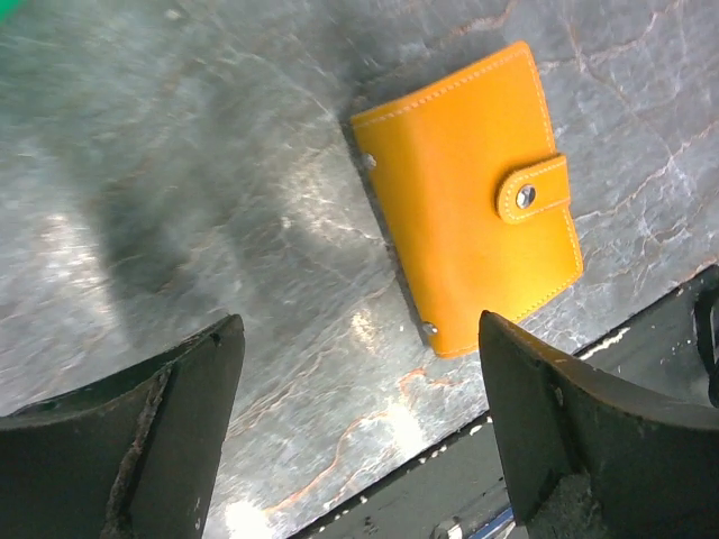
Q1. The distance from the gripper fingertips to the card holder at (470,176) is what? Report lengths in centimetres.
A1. Approx. 6.9 centimeters

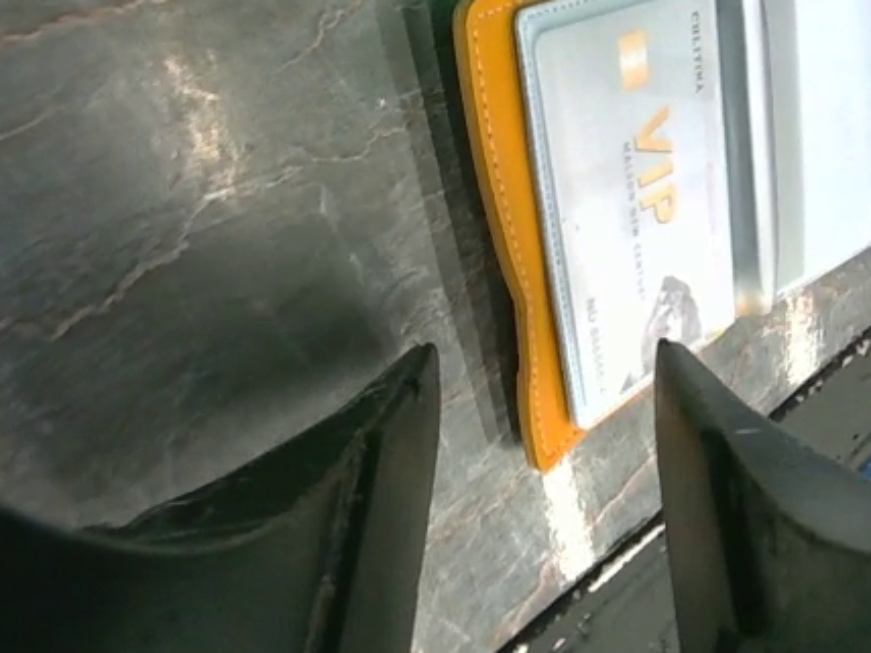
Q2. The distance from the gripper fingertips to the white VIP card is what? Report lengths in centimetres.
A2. Approx. 6.4 centimeters

